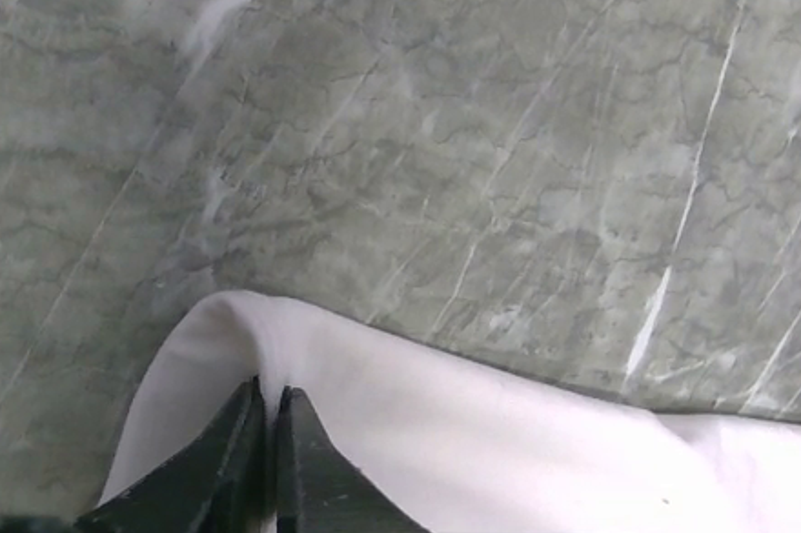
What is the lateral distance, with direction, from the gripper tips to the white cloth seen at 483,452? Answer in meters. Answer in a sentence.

Measured sideways from the fingers, the position of the white cloth seen at 483,452 is 0.054 m right.

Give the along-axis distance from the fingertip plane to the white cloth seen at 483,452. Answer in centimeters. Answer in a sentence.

The approach depth from the fingertips to the white cloth seen at 483,452 is about 1.2 cm.

